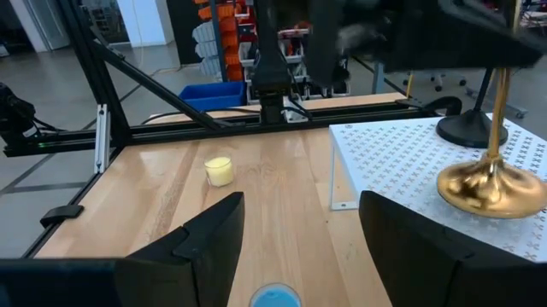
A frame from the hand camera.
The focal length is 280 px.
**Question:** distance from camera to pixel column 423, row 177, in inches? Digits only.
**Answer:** 10.1

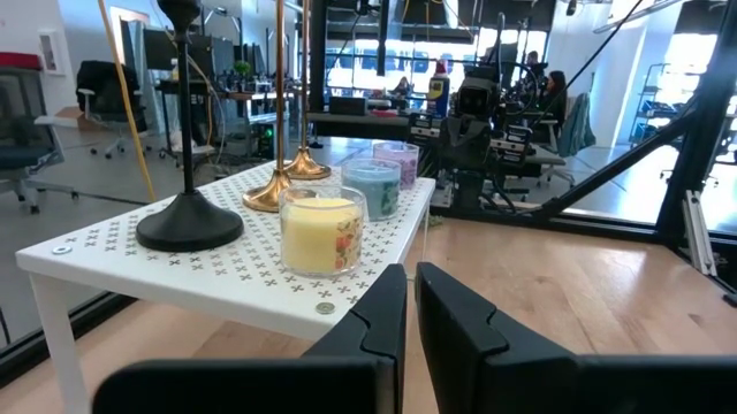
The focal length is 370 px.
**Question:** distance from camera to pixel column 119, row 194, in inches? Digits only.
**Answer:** 126.6

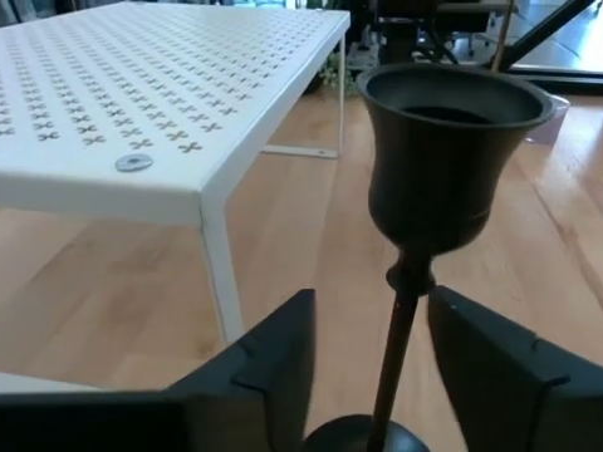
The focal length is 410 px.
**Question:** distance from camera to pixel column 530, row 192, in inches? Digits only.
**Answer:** 14.2

